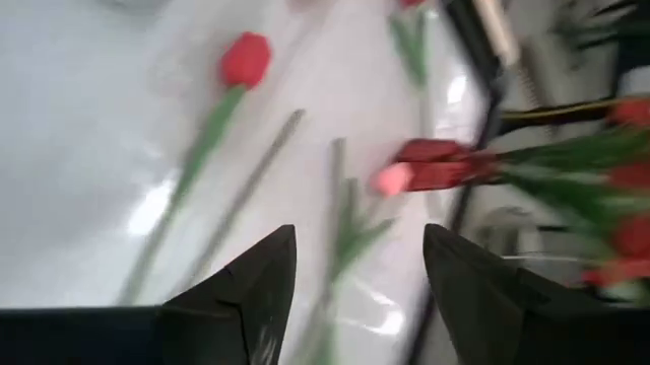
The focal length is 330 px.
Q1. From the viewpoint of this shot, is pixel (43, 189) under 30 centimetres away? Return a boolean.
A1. true

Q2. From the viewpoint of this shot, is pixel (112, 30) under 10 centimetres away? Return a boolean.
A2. false

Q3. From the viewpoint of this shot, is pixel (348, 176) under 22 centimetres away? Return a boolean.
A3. false

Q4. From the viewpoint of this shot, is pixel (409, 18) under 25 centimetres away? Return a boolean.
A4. false

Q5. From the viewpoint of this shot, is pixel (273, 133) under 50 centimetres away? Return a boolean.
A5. true

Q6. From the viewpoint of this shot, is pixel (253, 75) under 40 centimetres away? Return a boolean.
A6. true

